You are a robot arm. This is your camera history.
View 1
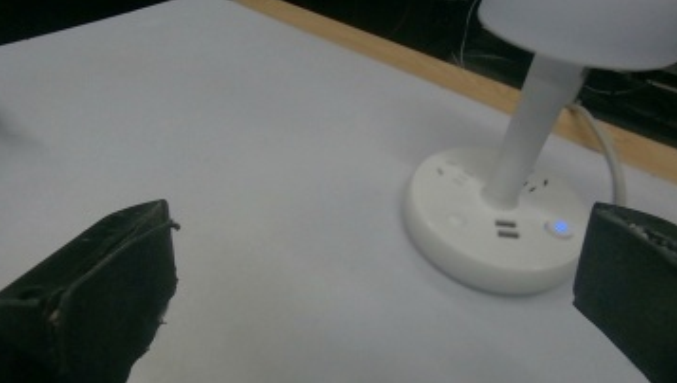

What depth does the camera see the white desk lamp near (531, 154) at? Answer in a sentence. I'd say 23.7 cm.
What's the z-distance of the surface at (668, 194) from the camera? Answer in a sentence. It's roughly 33.5 cm from the lens.
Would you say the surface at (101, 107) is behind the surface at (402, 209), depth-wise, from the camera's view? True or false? true
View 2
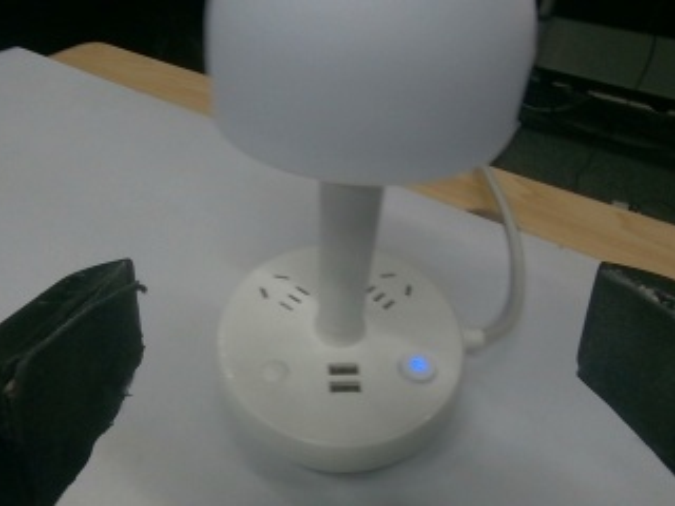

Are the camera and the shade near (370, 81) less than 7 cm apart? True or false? false
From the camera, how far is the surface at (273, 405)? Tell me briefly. Roughly 18.9 cm from the viewpoint.
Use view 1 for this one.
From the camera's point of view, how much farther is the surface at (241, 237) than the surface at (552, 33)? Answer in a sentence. The gap is 10.4 cm.
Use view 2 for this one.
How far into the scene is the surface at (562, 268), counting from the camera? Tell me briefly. Estimated at 29.9 cm.
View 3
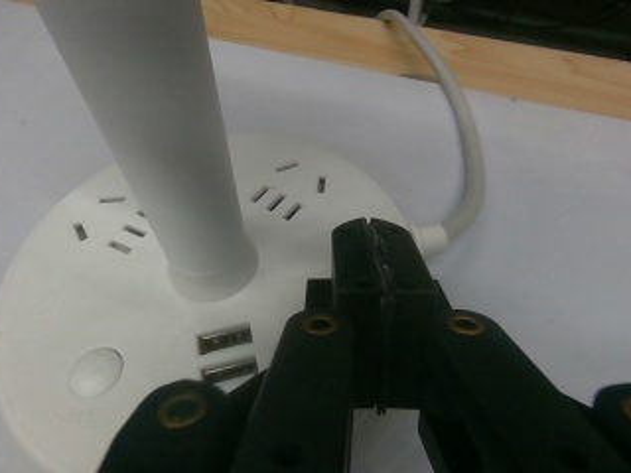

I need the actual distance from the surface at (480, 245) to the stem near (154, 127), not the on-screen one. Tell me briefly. Close to 12.7 cm.
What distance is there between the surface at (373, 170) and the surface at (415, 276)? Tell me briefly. Estimated: 11.4 cm.
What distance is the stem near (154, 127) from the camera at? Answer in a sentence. Its depth is about 7.3 cm.
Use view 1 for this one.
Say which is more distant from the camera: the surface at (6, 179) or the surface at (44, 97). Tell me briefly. The surface at (44, 97), by depth.
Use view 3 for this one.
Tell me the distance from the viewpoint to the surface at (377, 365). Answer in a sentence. The depth is 7.5 cm.
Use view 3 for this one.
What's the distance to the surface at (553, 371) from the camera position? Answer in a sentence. The depth is 13.1 cm.
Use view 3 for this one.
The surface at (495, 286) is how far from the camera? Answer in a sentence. That's 14.9 cm.
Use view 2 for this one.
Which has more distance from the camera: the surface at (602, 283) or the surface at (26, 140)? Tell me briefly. the surface at (26, 140)
